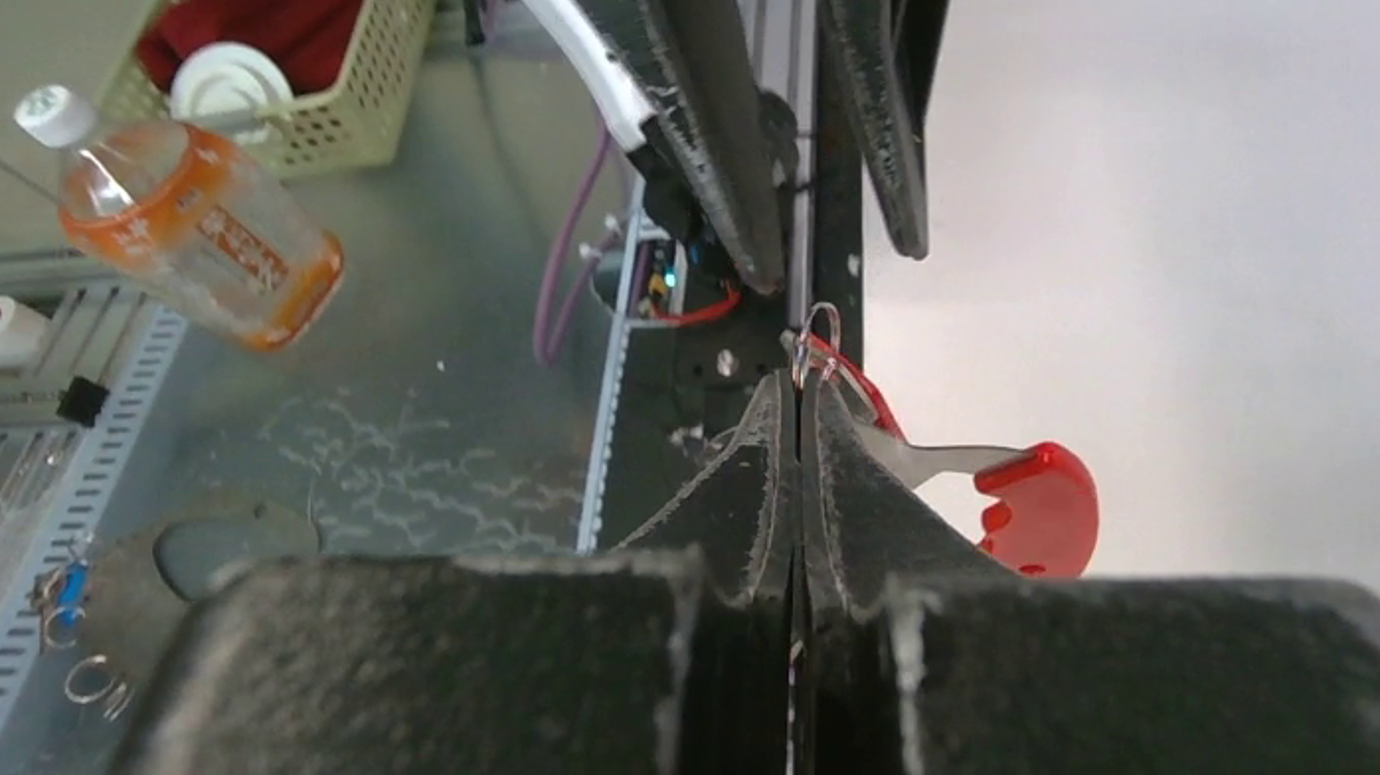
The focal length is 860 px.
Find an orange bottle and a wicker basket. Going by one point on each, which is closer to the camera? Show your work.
Orange bottle: at (190, 234), depth: about 49.9 cm
Wicker basket: at (370, 64), depth: about 65.6 cm
Depths: 49.9 < 65.6
Answer: orange bottle
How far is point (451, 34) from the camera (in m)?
0.75
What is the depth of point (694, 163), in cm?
15.3
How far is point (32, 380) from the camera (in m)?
0.59
